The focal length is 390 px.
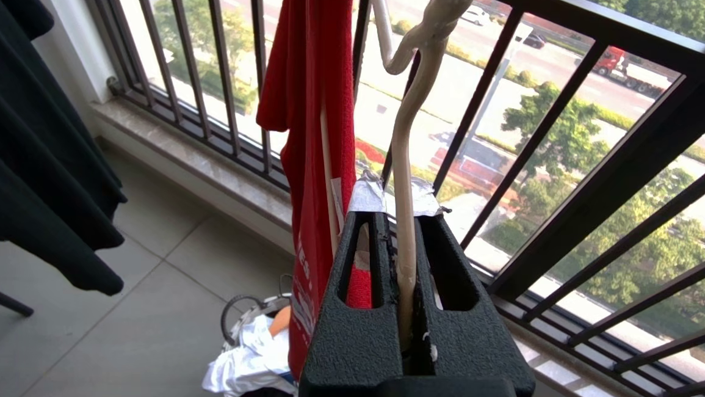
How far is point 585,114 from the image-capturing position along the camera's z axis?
60.5cm

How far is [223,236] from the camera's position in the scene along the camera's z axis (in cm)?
128.0

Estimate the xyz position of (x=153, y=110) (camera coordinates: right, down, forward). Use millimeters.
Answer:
(-632, -276, 1257)

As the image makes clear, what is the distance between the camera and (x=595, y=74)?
557mm

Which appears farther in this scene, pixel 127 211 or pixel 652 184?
pixel 127 211

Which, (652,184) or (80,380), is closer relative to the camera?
(652,184)

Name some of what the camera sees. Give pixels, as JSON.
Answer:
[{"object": "garment", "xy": [312, 104]}, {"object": "hanger", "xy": [405, 165]}]

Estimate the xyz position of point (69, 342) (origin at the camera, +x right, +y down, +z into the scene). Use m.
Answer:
(-0.789, 0.401, 1.098)

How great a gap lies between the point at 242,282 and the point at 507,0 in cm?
102.2

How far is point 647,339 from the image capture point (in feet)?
2.737

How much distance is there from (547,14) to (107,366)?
128.8cm

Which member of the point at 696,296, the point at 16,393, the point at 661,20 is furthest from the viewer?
the point at 16,393

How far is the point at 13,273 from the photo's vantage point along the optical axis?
46.65 inches

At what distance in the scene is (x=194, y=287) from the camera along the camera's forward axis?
120.0cm

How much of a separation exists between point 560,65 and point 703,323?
573 millimetres

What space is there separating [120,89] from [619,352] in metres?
1.579

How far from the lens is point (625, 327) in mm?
853

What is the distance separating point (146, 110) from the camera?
1.280 meters
